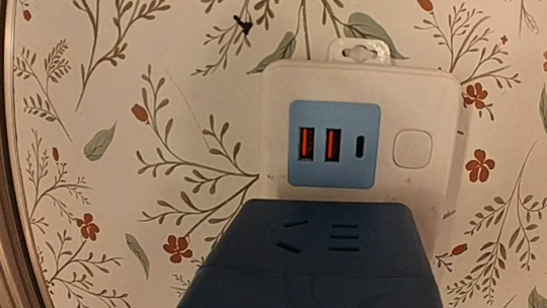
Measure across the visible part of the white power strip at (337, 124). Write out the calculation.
Real span ≈ 7.9 cm
Edges: (262, 98), (451, 165)
Span in the image = sqrt((451 - 262)^2 + (165 - 98)^2) = 201 px
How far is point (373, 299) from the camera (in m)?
0.066
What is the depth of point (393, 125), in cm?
12.7
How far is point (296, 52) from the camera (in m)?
0.152
